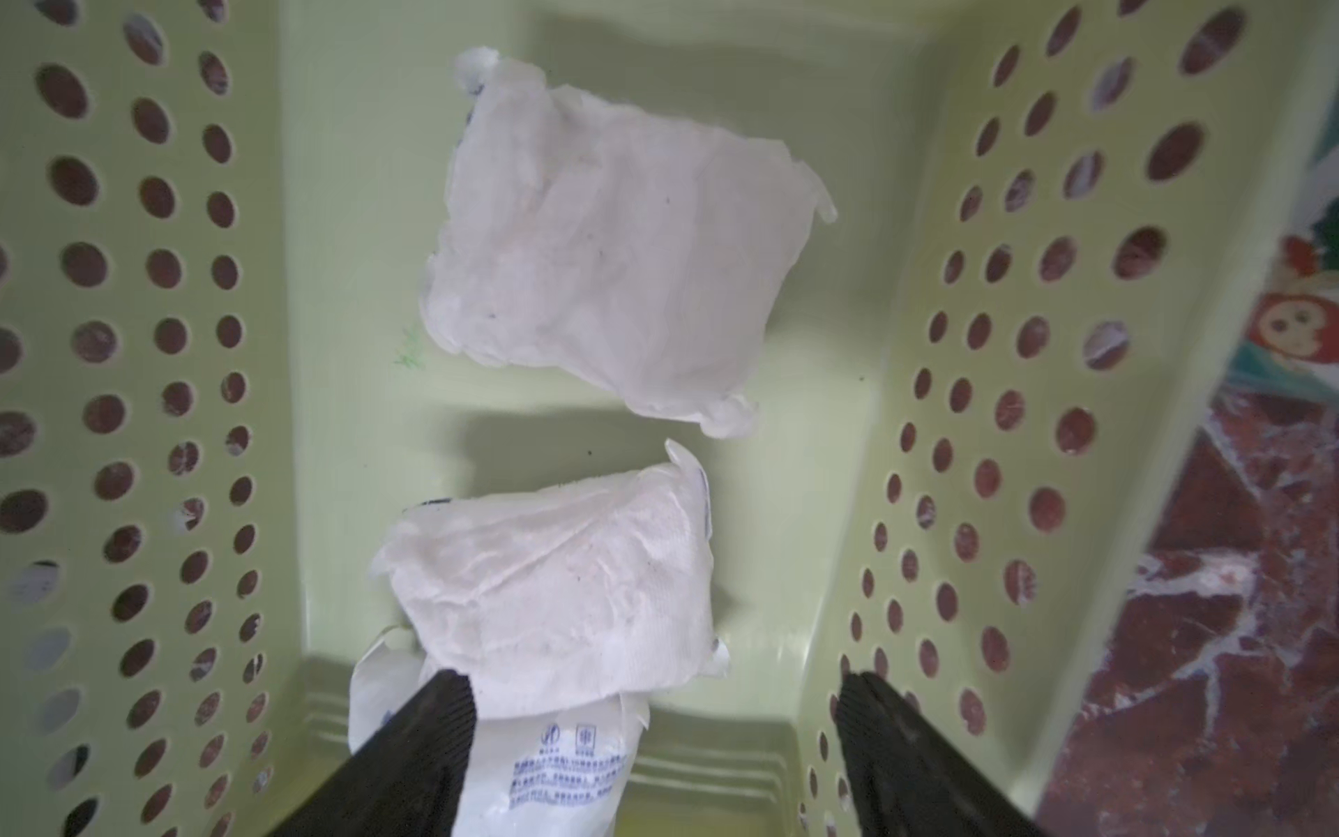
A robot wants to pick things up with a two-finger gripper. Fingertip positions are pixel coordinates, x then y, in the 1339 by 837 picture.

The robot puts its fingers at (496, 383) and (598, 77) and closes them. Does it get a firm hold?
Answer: Yes

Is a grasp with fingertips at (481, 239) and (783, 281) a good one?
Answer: No

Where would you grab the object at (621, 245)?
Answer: [[588, 410], [669, 86]]

